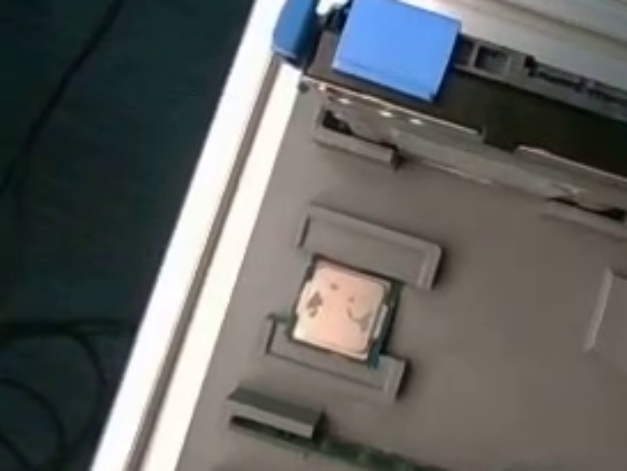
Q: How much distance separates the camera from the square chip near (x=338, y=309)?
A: 36.2 centimeters.
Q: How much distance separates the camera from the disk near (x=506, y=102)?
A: 21.5 centimeters.
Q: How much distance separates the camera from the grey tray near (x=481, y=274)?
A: 36.2 centimeters.
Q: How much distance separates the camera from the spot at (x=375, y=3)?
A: 21.4 centimeters.
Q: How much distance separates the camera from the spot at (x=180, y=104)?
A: 124.1 centimeters.
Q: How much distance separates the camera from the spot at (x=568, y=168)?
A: 22.2 centimeters.
